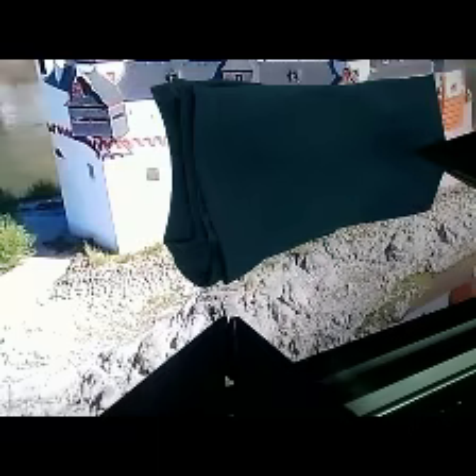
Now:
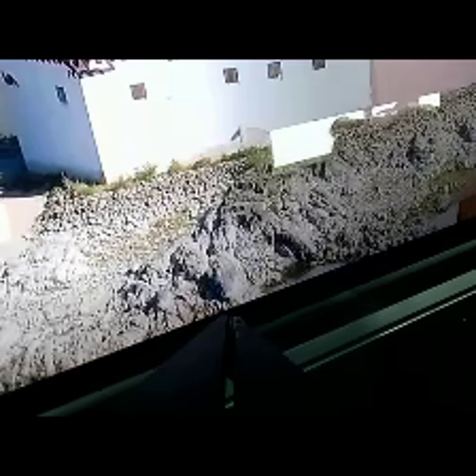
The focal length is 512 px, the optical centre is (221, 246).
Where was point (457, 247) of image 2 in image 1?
[450, 330]
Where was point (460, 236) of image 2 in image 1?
[452, 319]
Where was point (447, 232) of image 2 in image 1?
[440, 315]
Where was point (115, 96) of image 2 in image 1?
[134, 179]
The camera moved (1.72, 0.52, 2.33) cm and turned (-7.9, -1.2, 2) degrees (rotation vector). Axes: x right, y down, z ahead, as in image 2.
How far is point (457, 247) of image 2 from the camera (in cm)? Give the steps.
In image 1: (450, 330)
Lens distortion: small
Without the rotation = (450, 330) rotated by (7.9, 1.2, -2) degrees = (462, 251)
Shift in x = 462 − 457 = 5 px, too small to triangulate
Depth ≈ 68.9 cm
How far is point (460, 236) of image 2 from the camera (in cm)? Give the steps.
In image 1: (452, 319)
Lens distortion: small
Without the rotation = (452, 319) rotated by (7.9, 1.2, -2) degrees = (464, 240)
Shift in x = 464 − 460 = 4 px, too small to triangulate
Depth ≈ 68.9 cm
